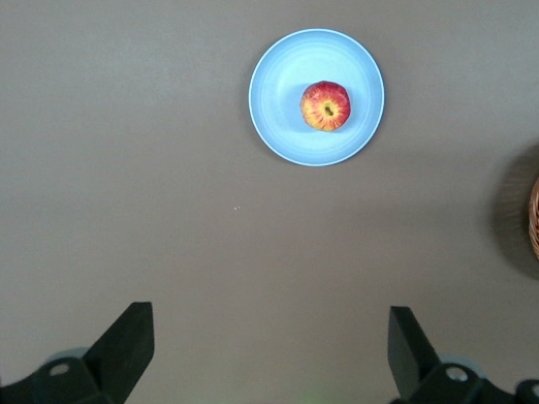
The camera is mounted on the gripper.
<question>In the direction the gripper is pointing, how far off is the apple @ column 324, row 103? Round it.</question>
<answer>Along the tool axis, the apple @ column 324, row 103 sits beyond the tool tip by 40 centimetres.</answer>
<question>how much to move the arm left or right and up or down so it lines up with the apple @ column 324, row 103
Round it.</question>
<answer>Aiming the tool tip at the apple @ column 324, row 103 without moving forward requires 5 centimetres right and 13 centimetres up.</answer>
